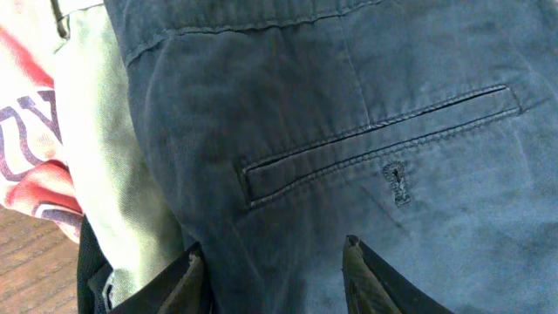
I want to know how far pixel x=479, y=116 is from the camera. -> 12.8 centimeters.
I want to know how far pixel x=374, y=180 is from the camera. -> 12.3 centimeters.
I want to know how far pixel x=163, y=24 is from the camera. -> 10.9 centimeters.
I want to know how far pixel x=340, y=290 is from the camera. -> 11.2 centimeters.
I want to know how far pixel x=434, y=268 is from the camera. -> 12.2 centimeters.
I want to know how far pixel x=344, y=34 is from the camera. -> 12.9 centimeters.
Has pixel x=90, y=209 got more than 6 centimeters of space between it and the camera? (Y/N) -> Y.
